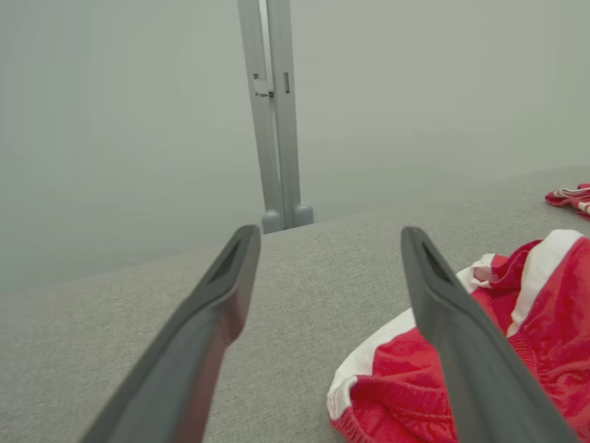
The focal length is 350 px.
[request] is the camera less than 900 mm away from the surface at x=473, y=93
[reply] yes
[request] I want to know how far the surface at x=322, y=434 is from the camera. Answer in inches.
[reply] Seen from the camera, the surface at x=322, y=434 lies at a depth of 8.1 in.
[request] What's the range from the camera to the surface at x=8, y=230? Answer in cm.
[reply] The distance between the lens and the surface at x=8, y=230 is 59.8 cm.
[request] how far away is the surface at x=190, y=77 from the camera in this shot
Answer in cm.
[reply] Looking through the camera, the surface at x=190, y=77 is about 56.7 cm away.
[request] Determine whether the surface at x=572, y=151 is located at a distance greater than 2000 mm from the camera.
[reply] no
